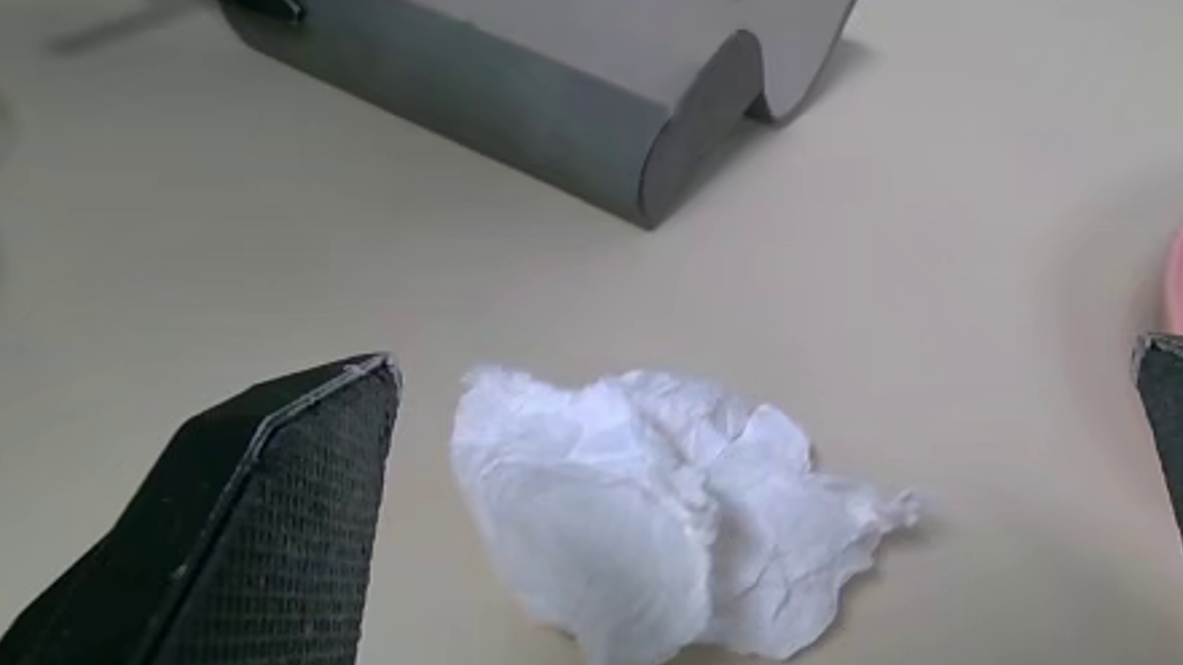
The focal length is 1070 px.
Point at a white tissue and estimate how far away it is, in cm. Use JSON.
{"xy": [658, 516], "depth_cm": 16.4}
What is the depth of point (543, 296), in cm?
24.5
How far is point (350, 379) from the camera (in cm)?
8.9
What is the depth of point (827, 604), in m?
0.182
